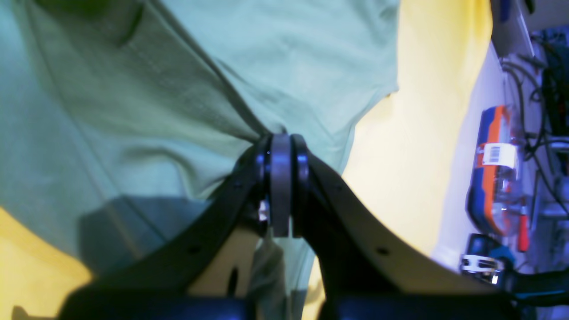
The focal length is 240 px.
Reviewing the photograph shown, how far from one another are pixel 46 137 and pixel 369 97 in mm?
208

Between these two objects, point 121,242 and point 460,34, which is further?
point 460,34

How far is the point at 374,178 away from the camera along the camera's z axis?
22.0cm

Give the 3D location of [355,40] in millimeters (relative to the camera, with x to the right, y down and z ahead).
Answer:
(59, -100, 203)

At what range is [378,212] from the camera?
8.80 inches

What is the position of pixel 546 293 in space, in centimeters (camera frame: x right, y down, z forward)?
(32.6, 16.6, 29.7)

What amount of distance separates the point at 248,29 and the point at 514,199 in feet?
1.586

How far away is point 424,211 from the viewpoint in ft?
0.913

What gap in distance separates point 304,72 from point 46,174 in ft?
0.480

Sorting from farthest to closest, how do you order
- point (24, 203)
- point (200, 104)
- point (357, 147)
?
point (357, 147), point (200, 104), point (24, 203)

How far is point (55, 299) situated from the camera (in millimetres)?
94

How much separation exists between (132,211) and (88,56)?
0.223ft

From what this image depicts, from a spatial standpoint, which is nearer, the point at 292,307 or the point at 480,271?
the point at 292,307

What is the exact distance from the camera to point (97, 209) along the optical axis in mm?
101

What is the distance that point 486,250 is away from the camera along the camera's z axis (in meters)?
0.339

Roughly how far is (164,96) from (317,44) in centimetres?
11.4

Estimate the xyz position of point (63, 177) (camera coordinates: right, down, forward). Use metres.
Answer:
(-0.087, 0.007, 0.095)

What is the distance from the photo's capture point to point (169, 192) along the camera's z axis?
11.6 cm

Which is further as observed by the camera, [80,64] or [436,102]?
[436,102]

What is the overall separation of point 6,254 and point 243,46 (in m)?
0.137

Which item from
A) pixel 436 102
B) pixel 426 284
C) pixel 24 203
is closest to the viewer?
pixel 426 284

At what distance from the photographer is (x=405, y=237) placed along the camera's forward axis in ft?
0.830

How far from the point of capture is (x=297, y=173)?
0.303 ft
